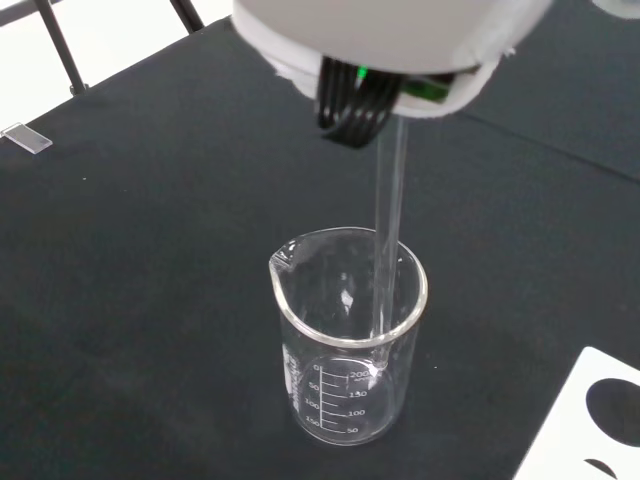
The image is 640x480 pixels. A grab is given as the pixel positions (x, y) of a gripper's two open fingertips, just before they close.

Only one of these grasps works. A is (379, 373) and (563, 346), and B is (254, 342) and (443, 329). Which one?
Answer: B

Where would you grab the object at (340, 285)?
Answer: [[249, 314], [440, 323]]

